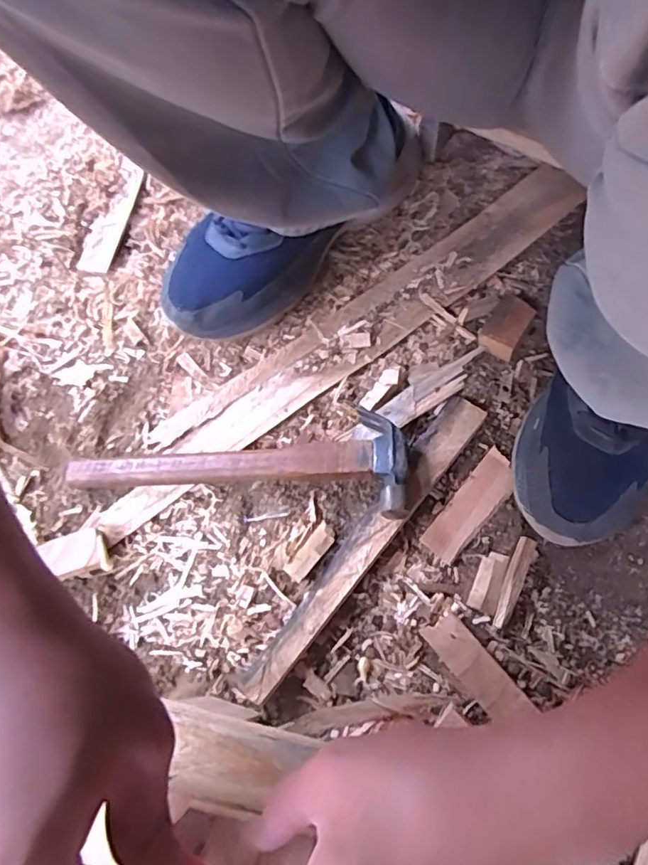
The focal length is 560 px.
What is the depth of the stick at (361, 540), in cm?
44.7
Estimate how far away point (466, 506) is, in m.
0.46
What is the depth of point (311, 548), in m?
0.44
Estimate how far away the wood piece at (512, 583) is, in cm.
43.6
